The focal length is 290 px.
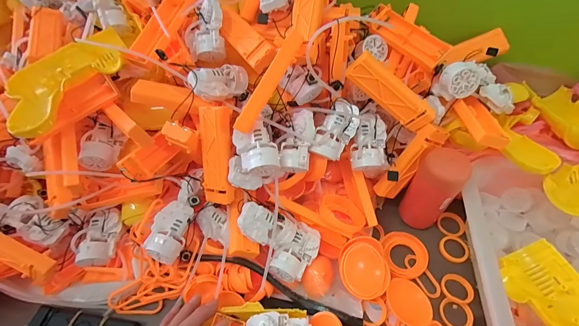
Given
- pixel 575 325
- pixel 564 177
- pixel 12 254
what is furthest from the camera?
pixel 564 177

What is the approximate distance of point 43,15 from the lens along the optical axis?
0.391 metres

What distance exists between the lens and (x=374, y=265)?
33.7 centimetres

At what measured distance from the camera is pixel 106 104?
0.340 m

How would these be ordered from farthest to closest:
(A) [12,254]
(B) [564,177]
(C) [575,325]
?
(B) [564,177]
(A) [12,254]
(C) [575,325]

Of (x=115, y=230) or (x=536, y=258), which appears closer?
(x=536, y=258)

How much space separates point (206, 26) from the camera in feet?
1.145

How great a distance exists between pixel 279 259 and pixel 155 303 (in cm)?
16.0

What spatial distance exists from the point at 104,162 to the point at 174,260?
142mm

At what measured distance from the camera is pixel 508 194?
0.363m

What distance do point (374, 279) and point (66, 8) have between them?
0.551 metres

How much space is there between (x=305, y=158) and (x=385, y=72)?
0.125 meters

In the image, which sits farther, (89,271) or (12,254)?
(89,271)

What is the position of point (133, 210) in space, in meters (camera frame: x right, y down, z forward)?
(-0.200, 0.061, 0.375)

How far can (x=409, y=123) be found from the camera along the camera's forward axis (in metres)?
0.342

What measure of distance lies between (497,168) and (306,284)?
27.6 centimetres

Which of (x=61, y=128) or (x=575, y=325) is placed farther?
(x=61, y=128)

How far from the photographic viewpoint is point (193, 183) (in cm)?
35.4

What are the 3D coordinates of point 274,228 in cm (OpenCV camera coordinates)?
(-1.7, 7.5, 33.6)

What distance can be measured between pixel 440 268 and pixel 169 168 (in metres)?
0.377

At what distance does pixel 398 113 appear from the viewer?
0.336 metres

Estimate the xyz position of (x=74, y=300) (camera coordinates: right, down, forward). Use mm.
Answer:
(-256, 163, 349)

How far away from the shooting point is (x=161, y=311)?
1.125 feet
